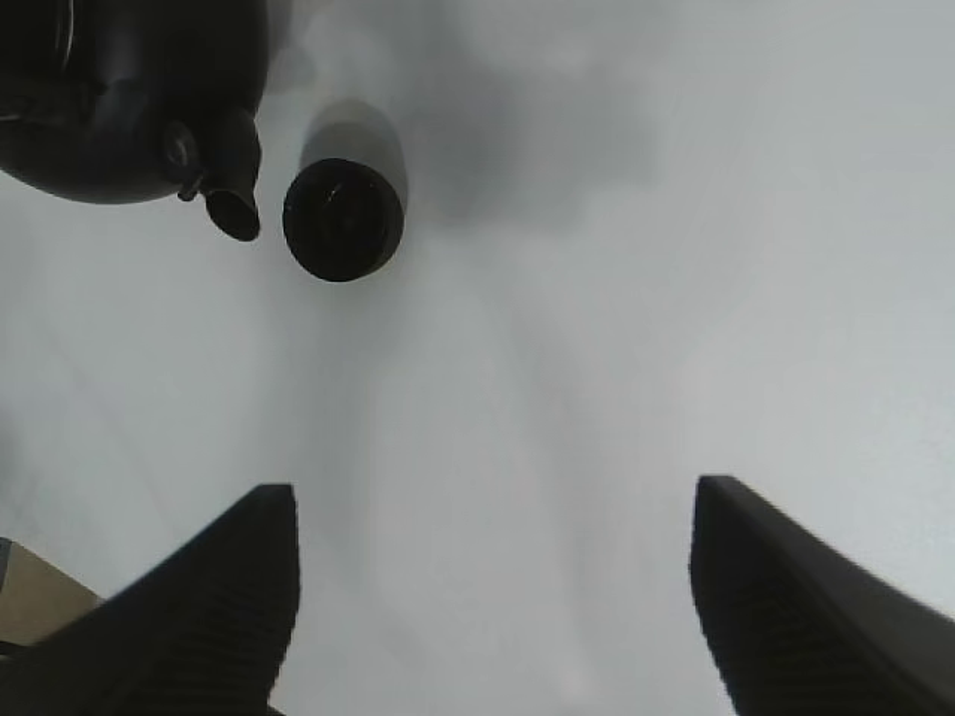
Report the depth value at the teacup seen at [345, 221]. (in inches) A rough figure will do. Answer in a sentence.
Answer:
The teacup seen at [345, 221] sits 13 in from the camera.
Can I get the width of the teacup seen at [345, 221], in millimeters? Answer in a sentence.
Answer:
The teacup seen at [345, 221] has a width of 49 mm.
